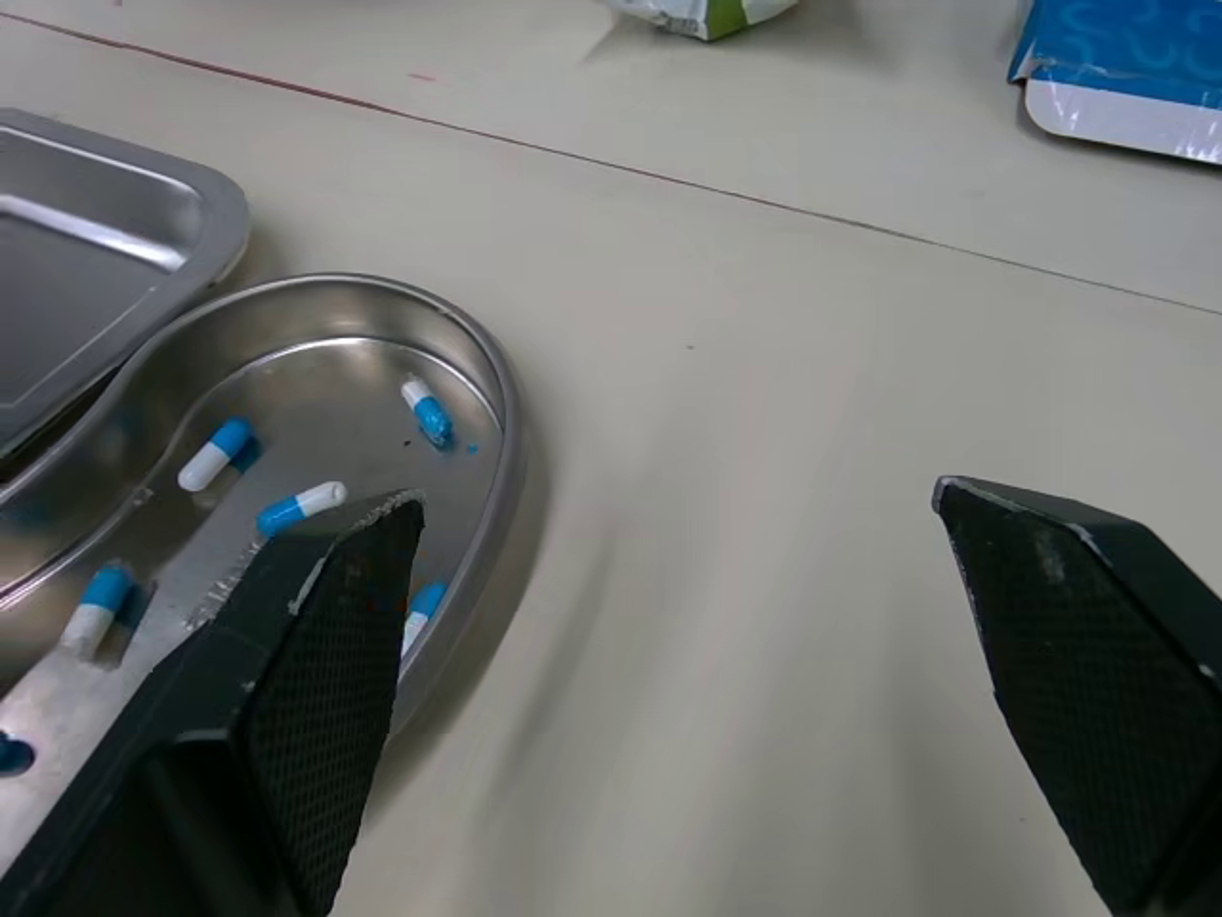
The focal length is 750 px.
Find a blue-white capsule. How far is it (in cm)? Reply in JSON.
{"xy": [235, 430], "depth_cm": 19.9}
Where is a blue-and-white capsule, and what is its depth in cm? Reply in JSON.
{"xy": [107, 591], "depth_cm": 16.8}
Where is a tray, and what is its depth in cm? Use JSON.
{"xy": [117, 228], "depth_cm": 25.9}
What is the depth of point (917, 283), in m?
0.241
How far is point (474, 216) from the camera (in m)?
0.261
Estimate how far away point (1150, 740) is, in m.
0.063
